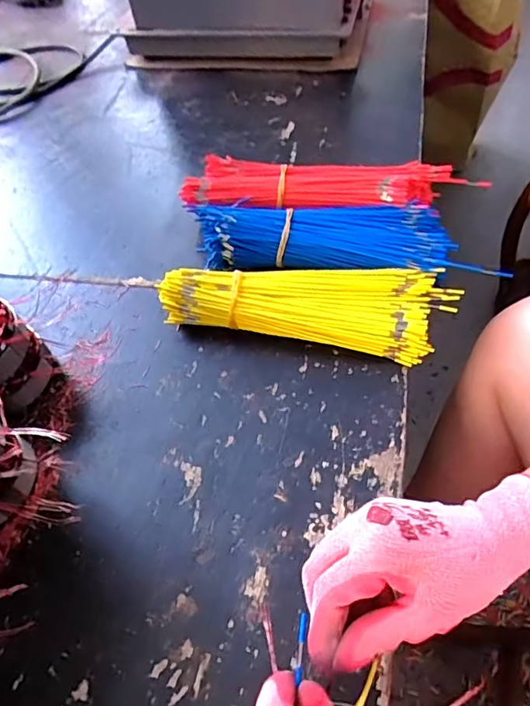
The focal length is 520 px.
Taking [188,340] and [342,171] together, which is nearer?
[188,340]

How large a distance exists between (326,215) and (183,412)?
24.2cm

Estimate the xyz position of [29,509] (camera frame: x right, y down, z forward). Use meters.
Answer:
(-0.174, 0.118, 0.391)

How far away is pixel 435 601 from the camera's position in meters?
0.255

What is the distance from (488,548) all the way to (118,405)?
0.325m

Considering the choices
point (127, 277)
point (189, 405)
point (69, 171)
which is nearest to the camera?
point (189, 405)

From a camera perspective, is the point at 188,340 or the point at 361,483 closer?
the point at 361,483

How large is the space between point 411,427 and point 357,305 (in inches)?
24.95

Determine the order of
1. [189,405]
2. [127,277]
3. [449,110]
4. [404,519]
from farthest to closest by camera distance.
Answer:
[449,110] → [127,277] → [189,405] → [404,519]

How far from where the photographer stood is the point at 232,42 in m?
0.799

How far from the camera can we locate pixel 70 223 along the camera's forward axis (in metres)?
0.628

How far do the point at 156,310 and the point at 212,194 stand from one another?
5.74 inches

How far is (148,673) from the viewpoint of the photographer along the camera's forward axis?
12.97 inches

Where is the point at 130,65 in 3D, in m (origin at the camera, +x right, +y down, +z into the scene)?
(-0.201, -0.433, 0.852)

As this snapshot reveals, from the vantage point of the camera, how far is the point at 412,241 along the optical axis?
501 mm

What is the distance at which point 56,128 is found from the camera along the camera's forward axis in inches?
29.88

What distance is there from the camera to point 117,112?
0.782m

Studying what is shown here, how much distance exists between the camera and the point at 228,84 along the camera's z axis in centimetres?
79.0

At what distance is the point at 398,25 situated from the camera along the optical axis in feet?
2.810

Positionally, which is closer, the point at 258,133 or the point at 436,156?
the point at 258,133

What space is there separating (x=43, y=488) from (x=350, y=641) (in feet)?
0.912

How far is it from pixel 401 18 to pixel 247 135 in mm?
382

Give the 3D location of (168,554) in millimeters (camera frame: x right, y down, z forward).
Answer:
(-71, 149, 378)
